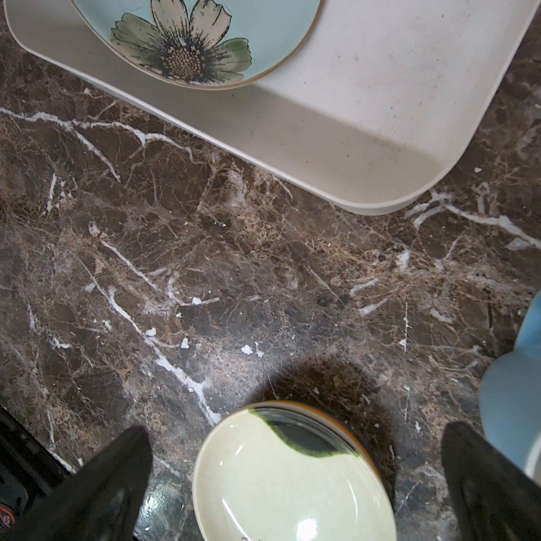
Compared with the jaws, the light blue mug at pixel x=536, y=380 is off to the right.
